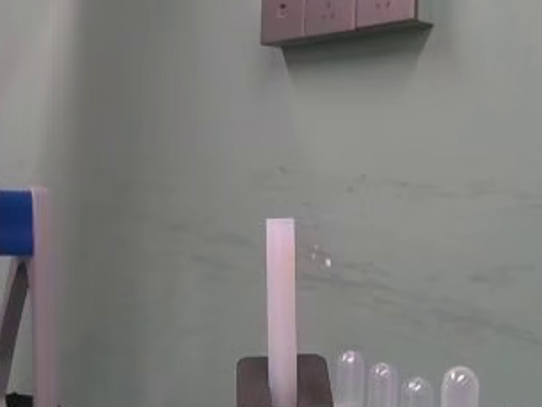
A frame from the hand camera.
How far is pixel x=0, y=13 from where the picture was taken?
1813 millimeters.

How far is pixel x=132, y=43 from where the picture was taken?
1302 millimeters.

How far is pixel x=503, y=395 from where the picture was taken?
751 millimeters.

How far is pixel x=194, y=308 from where the picture was taken?
1148 millimeters.

How far is pixel x=317, y=75 from where the picture was taken?
943 millimeters.

How far is pixel x=221, y=39 from where the picture was taken?
1102 millimeters.

does pixel x=251, y=228 exceed 2000 millimeters in distance from the camera
No.

Distance of pixel x=132, y=43 relative to pixel x=194, y=308?
516 millimeters.

